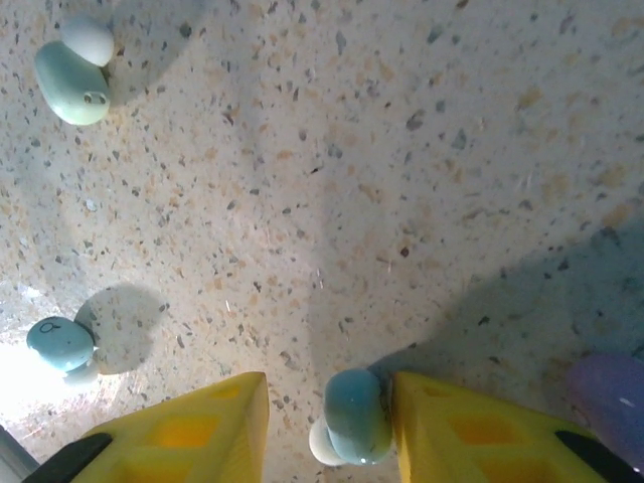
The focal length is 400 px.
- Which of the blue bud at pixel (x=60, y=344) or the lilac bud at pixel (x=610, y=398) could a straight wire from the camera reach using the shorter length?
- the lilac bud
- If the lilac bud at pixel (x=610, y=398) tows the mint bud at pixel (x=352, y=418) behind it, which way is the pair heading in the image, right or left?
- right
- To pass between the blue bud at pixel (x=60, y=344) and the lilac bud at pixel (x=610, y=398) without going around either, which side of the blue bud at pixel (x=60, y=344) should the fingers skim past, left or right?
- right
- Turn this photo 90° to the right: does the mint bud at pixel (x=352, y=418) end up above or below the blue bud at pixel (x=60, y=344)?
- below
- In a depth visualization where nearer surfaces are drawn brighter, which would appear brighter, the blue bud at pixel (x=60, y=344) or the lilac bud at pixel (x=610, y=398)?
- the lilac bud
